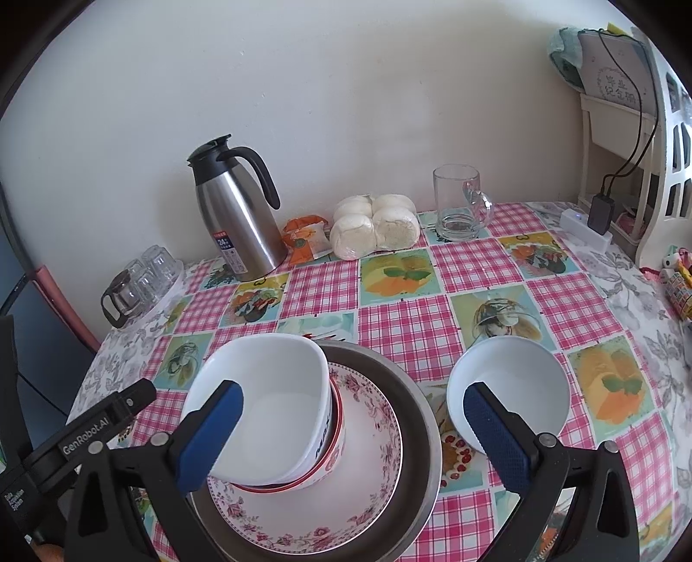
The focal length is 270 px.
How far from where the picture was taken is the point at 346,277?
1.377 feet

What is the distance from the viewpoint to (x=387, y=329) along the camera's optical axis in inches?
12.99

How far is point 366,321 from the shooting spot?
1.145 ft

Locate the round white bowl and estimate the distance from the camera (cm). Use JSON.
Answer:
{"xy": [510, 389], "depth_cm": 20.9}

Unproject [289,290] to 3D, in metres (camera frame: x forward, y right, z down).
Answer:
(0.438, -0.104, -0.024)

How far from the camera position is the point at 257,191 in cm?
43.3

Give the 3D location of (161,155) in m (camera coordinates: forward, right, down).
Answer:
(0.453, -0.468, -0.370)

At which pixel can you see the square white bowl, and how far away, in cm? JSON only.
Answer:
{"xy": [264, 402], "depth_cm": 21.1}

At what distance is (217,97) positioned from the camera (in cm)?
37.9

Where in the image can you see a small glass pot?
(138, 281)

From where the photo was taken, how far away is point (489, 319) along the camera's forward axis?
297mm

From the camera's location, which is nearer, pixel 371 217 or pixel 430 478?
pixel 430 478

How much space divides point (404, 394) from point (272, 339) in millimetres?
113

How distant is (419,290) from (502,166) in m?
0.39

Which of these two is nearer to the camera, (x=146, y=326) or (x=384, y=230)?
(x=384, y=230)

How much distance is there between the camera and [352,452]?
0.654ft

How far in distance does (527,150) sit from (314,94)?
0.47 meters

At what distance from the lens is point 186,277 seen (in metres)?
0.60

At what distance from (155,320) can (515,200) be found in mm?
895
